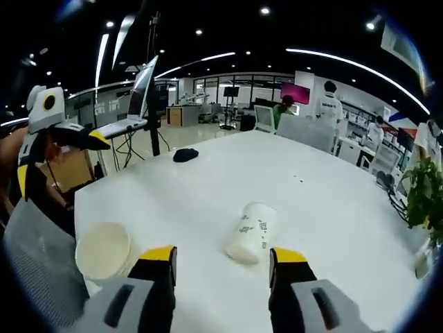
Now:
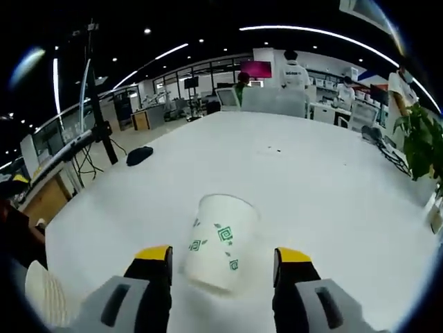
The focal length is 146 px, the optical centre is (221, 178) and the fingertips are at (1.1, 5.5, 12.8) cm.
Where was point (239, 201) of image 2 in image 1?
[273, 210]
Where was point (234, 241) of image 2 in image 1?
[267, 232]
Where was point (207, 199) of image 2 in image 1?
[254, 205]
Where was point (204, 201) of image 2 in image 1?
[251, 206]
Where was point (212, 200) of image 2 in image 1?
[257, 206]
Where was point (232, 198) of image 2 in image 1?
[269, 207]
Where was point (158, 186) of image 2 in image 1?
[205, 187]
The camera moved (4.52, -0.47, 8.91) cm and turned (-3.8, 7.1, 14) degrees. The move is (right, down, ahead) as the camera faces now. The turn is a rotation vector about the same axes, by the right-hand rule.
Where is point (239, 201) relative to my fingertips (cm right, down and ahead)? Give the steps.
Match in image 1: (273, 210)
Lens distortion: too large to triangulate
Depth ≈ 14.2 cm
Right of the camera = (x - centre x) · depth / focal length = (239 - 221) · 14.2 / 146 = 1.8 cm
Down from the camera = (y - centre y) · depth / focal length = (201 - 178) · 14.2 / 146 = 2.2 cm
From the fingertips = (right, down, depth) - fingertips = (1.8, 2.2, 14.2) - (1.1, 5.5, 12.8) = (0.7, -3.3, 1.4) cm
Is that point where the fingertips would close? no
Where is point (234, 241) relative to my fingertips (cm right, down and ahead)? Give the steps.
Match in image 1: (267, 232)
Lens distortion: small
Without the rotation = (267, 232) rotated by (3.8, -7.1, -14) degrees = (257, 210)
Parallax in y = 210 - 241 = -31 px
Pixels from centre = 210 - 178 = 32 px
Depth = (focal length · move down - pixels from centre · move ahead) / parallax = (146 · (-0.47) - 32 · 8.91) / (-31) = (-68.62 - 285.12) / (-31) = -353.74 / (-31) = 11.4 cm
Right of the camera ≈ 1.1 cm
Down from the camera ≈ 5.3 cm
From the fingertips = (right, down, depth) - fingertips = (1.1, 5.3, 11.4) - (1.1, 5.5, 12.8) = (0.0, -0.2, -1.4) cm
Is that point where the fingertips would close? yes
